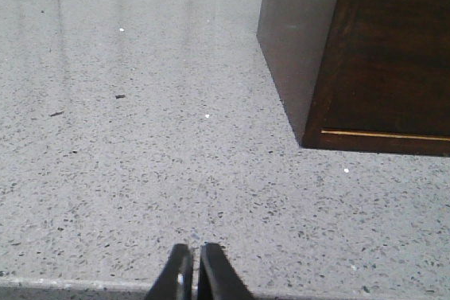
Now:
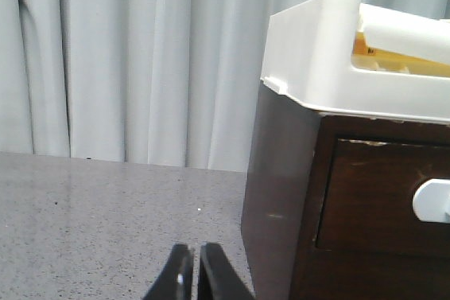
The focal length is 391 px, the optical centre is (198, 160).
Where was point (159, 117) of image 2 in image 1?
out of view
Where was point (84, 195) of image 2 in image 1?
[75, 7]
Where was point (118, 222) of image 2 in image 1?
[115, 28]
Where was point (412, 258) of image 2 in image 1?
out of view
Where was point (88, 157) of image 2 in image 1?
out of view
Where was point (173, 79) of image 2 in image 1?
out of view
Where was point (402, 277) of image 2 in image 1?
out of view
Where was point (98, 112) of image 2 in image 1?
out of view
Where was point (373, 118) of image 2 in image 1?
out of view
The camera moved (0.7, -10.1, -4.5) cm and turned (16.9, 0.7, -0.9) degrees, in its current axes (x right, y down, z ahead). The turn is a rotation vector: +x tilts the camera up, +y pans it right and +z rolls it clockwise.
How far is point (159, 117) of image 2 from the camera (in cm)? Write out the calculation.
Same point in image 1: out of view, so can't triangulate
Estimated depth ≈ 75.4 cm
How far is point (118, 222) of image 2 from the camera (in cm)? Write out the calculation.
Same point in image 1: (115, 28)
Lens distortion: small
With the camera's turn undone = (115, 28) rotated by (-16.9, -0.7, 0.9) degrees = (116, 147)
Parallax in y = 147 − 222 = -75 px
Pixels from centre = 147 − 160 = -13 px
Depth = (focal length × move down − pixels from centre × move ahead) / parallax = (391 × (-10.1) − (-13) × (-4.5)) / (-75) = (-3949.1 − 58.5) / (-75) = -4007.6 / (-75) = 53.4 cm
